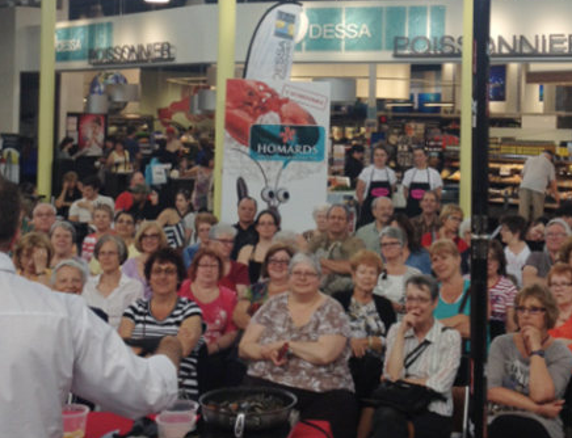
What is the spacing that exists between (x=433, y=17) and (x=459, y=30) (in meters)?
0.40

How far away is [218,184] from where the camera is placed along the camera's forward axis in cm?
1027

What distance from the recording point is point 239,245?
24.2ft

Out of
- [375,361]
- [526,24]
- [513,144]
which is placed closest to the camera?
[375,361]

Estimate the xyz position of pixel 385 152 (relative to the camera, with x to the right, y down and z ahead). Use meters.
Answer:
(1.05, -0.70, 10.12)

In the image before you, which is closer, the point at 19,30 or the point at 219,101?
the point at 219,101

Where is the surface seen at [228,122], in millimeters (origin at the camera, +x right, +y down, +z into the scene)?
(-495, -837, 8278)

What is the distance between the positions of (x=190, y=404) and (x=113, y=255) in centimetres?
271

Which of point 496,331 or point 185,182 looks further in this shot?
point 185,182

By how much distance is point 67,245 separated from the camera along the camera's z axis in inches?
253

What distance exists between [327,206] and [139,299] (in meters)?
2.58

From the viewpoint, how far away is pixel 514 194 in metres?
13.8

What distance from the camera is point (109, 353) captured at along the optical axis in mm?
2201

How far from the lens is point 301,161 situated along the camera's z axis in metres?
8.12

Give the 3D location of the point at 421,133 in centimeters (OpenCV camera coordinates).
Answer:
(233, -148, 1636)

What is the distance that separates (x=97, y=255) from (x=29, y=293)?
3.75 meters

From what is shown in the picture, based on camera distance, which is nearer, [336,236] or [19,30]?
[336,236]

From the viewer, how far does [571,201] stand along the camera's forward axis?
29.3ft

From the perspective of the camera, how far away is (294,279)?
4.66m

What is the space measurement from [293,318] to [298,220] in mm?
3453

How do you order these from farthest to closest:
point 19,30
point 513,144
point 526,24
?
point 19,30 > point 513,144 > point 526,24

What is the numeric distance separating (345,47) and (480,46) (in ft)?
36.0

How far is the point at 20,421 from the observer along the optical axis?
2118mm
